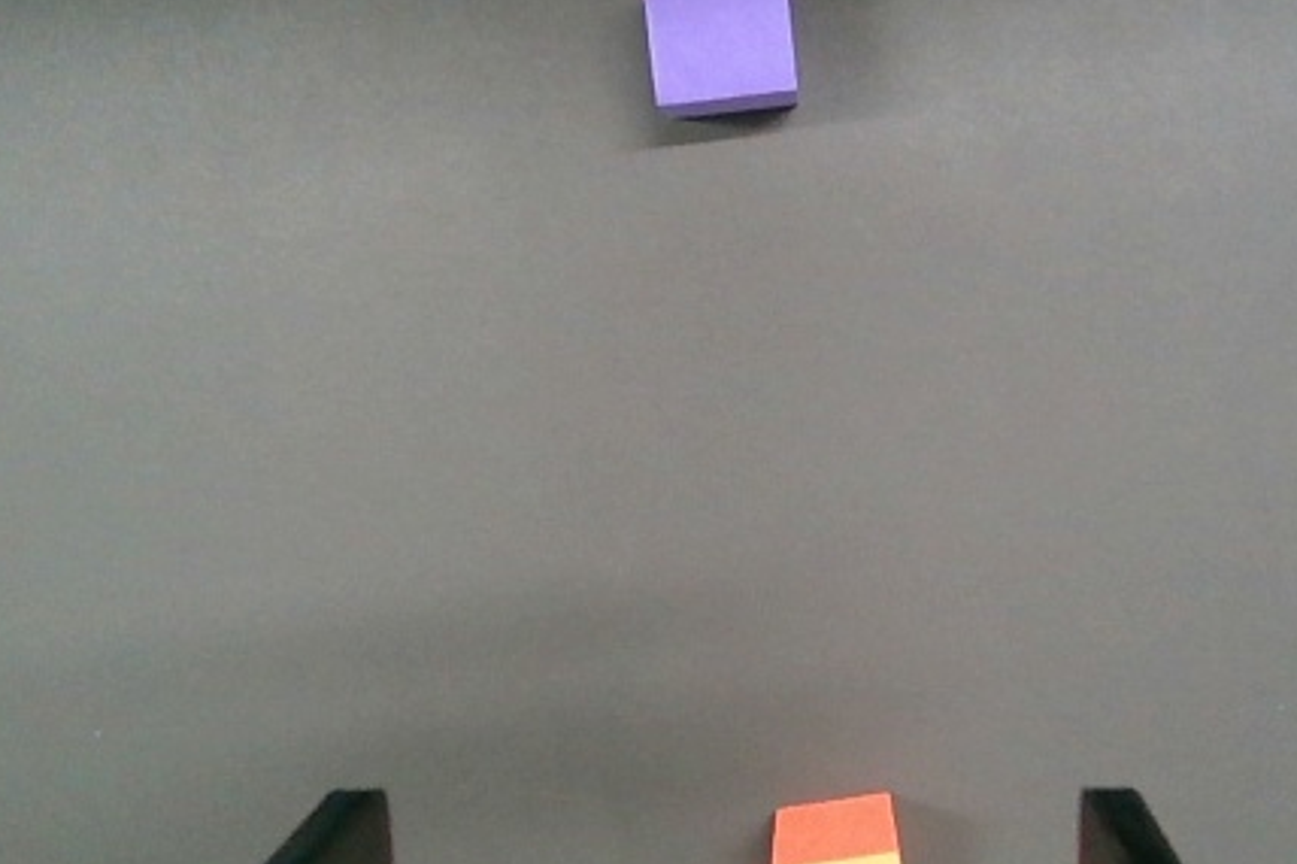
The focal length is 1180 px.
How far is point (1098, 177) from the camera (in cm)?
56.1
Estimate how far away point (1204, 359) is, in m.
0.57
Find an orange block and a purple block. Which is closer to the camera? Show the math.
Orange block: pixel (837, 859), depth ≈ 55.6 cm
Purple block: pixel (716, 10), depth ≈ 50.3 cm
Comparison: 50.3 < 55.6
Answer: purple block
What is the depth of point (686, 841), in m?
0.62
